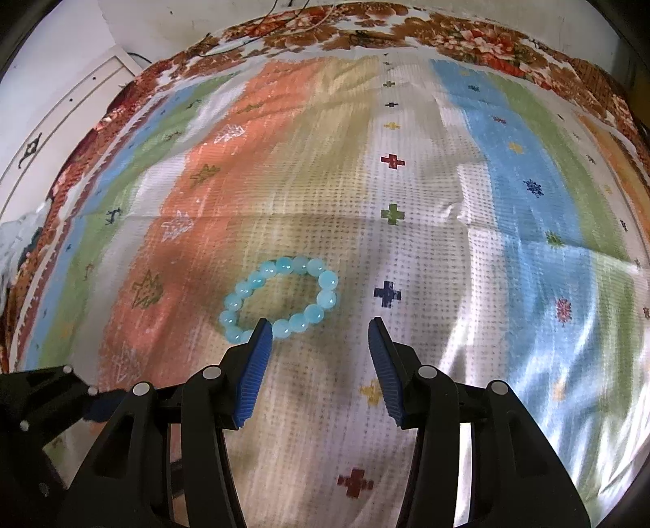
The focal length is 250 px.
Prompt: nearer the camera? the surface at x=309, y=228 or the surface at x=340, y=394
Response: surface at x=340, y=394

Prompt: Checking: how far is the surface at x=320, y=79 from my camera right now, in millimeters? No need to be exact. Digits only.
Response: 298

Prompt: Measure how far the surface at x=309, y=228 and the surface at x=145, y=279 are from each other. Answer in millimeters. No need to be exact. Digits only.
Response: 156

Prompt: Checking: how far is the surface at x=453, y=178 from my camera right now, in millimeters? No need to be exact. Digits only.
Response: 173

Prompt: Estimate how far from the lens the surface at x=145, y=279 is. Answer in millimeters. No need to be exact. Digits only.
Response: 183

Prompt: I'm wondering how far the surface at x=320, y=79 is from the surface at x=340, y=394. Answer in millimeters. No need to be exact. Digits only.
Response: 390

